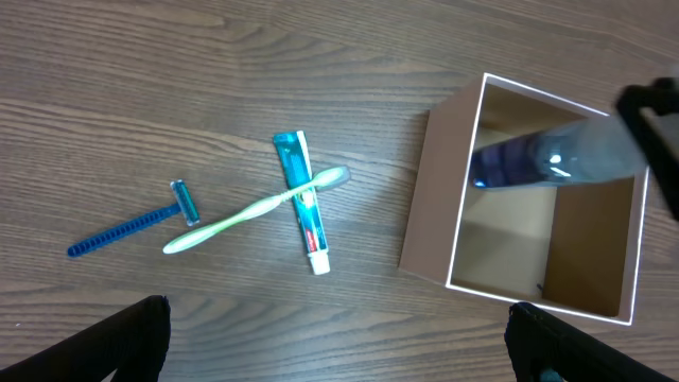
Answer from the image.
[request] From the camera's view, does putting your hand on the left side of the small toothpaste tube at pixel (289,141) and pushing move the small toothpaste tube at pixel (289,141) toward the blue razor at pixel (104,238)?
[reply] no
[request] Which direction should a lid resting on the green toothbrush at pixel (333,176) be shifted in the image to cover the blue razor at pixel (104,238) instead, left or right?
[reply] left
